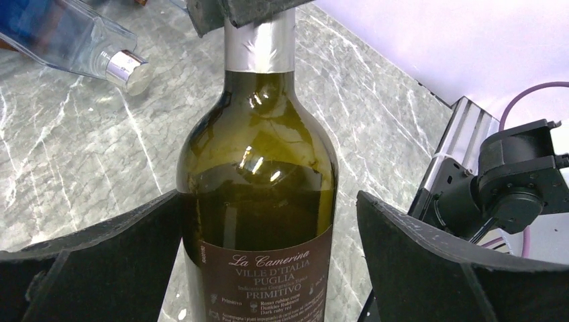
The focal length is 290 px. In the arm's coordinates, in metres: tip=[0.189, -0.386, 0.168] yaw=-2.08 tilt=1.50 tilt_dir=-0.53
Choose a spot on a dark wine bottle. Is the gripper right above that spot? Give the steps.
Dark wine bottle: at (257, 178)
Where the gripper would land: (271, 196)
Error right in the image: about -0.017 m
Error up in the image: about -0.015 m (measured parallel to the ground, though from here the point appears above the landing spot)
Image right, in the arm's axes = (cos(yaw), sin(yaw)) = (cos(-2.08), sin(-2.08)) = (-0.487, -0.873)
Image up, in the arm's axes = (-sin(yaw), cos(yaw)) = (0.873, -0.487)
Move = error right * image right + error up * image up = -0.017 * (-0.487, -0.873) + (-0.015) * (0.873, -0.487) = (-0.005, 0.022) m
Target = tip + move = (0.189, -0.386) + (-0.005, 0.022) = (0.184, -0.364) m
Distance to move = sqrt((-0.005)^2 + 0.022^2) = 0.023 m
Lined up (within 0.02 m)? 0.023 >= 0.02, so no
